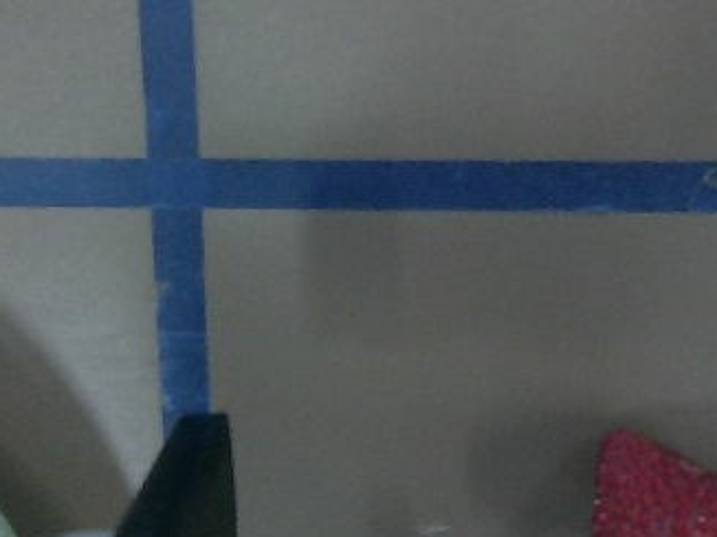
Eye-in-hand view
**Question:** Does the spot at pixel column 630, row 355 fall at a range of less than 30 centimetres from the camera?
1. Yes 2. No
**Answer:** 1.

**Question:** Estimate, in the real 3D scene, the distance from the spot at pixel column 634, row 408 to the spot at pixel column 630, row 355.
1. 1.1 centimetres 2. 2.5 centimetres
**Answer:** 1.

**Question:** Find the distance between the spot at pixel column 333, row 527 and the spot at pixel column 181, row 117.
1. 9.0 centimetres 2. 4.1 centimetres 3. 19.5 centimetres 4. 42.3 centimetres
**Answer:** 1.

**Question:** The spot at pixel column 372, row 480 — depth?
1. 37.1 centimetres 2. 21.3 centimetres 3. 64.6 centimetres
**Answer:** 2.

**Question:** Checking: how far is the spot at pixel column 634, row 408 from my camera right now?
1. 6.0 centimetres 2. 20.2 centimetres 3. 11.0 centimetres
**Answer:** 2.

